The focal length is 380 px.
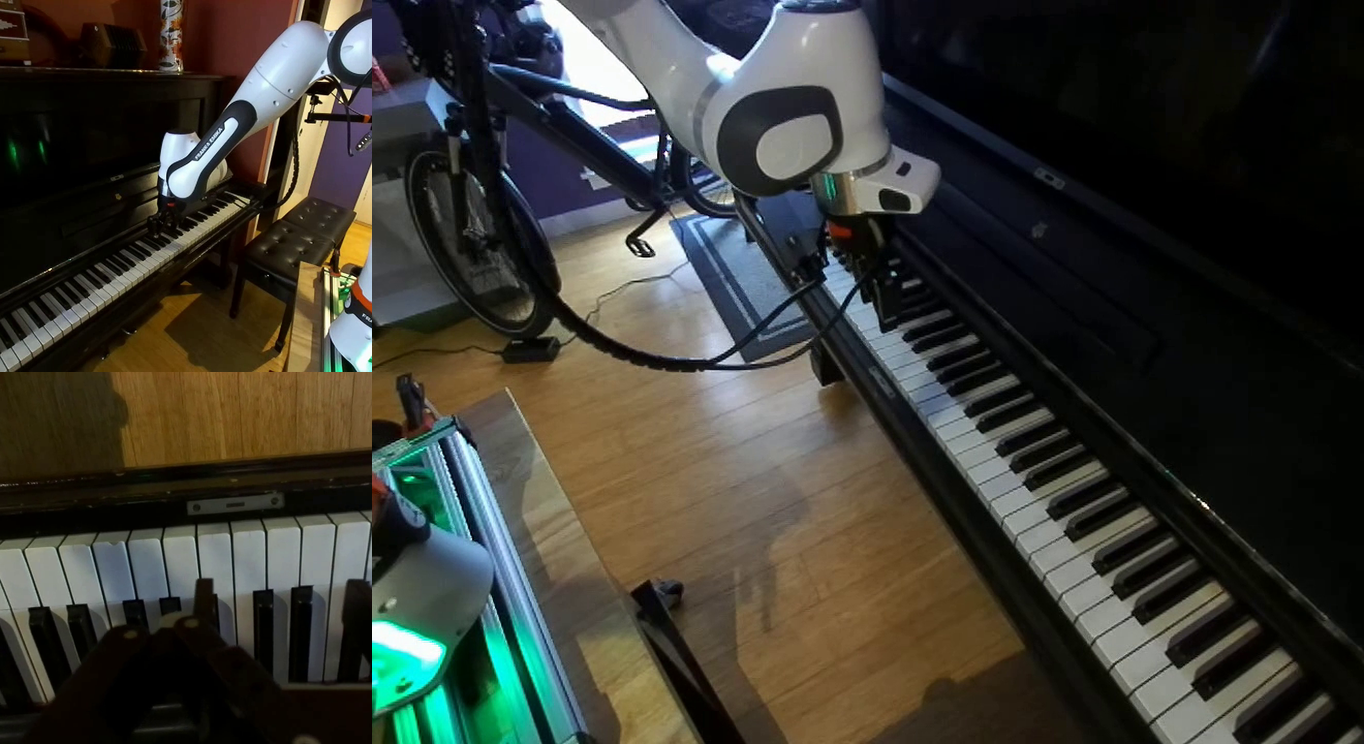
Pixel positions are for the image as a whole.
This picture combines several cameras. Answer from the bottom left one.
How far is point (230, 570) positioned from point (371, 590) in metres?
0.13

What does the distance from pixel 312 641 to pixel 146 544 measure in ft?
0.51

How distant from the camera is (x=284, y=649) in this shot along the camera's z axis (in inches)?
11.93

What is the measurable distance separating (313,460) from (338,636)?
0.14 meters

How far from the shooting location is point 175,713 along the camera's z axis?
1.044 feet

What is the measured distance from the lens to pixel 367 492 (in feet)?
0.86

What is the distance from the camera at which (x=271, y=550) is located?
262 mm

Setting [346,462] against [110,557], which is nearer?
[110,557]

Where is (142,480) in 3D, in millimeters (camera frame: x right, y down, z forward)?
(-35, -63, 313)

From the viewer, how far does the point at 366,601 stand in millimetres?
139

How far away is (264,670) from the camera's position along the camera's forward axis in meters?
0.09

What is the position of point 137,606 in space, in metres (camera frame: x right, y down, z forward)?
(-0.036, 0.036, 0.284)

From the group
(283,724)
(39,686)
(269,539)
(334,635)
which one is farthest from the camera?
(39,686)

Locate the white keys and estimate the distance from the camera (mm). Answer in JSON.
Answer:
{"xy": [249, 553], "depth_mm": 264}

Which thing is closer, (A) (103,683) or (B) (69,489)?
(A) (103,683)

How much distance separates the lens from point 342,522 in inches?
9.98

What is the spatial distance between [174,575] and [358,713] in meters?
0.20

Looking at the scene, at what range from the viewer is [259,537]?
0.846 feet
